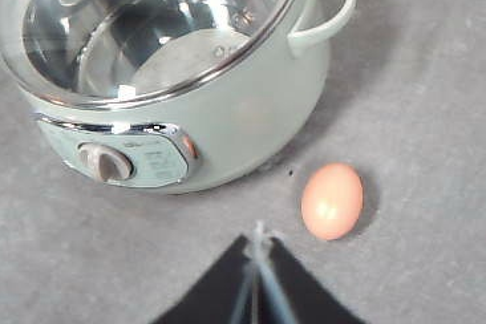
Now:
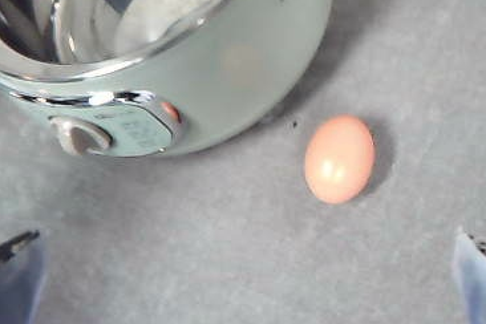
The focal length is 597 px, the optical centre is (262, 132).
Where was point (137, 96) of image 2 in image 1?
[163, 127]
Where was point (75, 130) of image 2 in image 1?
[103, 157]
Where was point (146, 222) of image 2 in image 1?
[149, 255]
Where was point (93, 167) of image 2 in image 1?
[101, 203]
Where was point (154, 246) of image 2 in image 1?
[156, 277]
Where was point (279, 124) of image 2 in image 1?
[276, 171]
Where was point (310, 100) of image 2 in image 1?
[305, 152]
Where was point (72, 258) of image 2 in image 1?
[74, 286]
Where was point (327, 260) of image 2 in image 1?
hidden
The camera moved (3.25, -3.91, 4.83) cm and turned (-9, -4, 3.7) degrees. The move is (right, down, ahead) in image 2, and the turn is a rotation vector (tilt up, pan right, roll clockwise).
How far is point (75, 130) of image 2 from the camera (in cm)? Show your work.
Match in image 1: (103, 157)
Lens distortion: small
With the camera's turn undone = (103, 157) rotated by (9, 4, -3.7) degrees = (145, 72)
Parallax in x = 145 - 75 = 70 px
Pixels from centre = 145 - 262 = -117 px
Depth = (focal length * move right - pixels from centre * move ahead) / parallax = (597 * 3.25 - (-117) * 4.83) / 70 = (1940.25 - (-565.11)) / 70 = 2505.36 / 70 = 35.8 cm
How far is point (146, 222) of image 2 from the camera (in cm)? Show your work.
Match in image 1: (149, 255)
Lens distortion: small
With the camera's turn undone = (149, 255) rotated by (9, 4, -3.7) degrees = (198, 164)
Parallax in y = 164 - 222 = -58 px
Pixels from centre = 164 - 132 = 32 px
Depth = (focal length * move down - pixels from centre * move ahead) / parallax = (597 * (-3.91) - 32 * 4.83) / (-58) = (-2334.27 - 154.56) / (-58) = -2488.83 / (-58) = 42.9 cm
